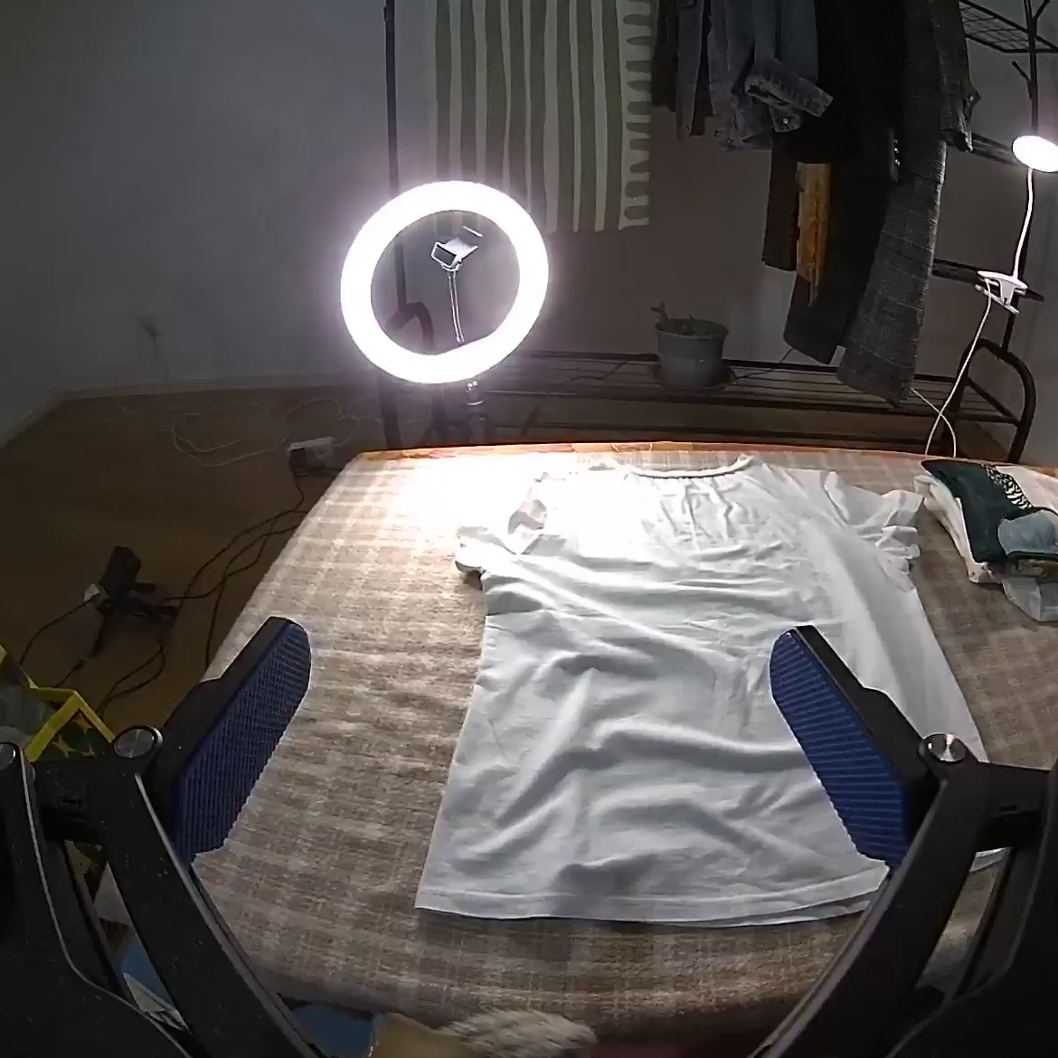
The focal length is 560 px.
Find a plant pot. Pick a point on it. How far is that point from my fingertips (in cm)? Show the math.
Where the fingertips would meet: pixel (534, 617), depth ≈ 13.1 cm
Plant pot: pixel (691, 360), depth ≈ 107.7 cm
Ahead = object depth − fingertip depth = 107.7 − 13.1 = 94.6 cm
Right of the fingertips ≈ 31.3 cm
Down from the fingertips ≈ -25.9 cm
Total distance = √(ahead² + right² + down²) = √(94.6² + 31.3² + (-25.9)²) = 103.0 cm
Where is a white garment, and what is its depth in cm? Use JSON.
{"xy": [630, 772], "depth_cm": 33.2}
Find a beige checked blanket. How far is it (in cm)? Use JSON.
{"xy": [318, 866], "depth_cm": 27.8}
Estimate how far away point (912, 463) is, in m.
0.654
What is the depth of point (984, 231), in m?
1.222
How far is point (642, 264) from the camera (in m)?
1.517
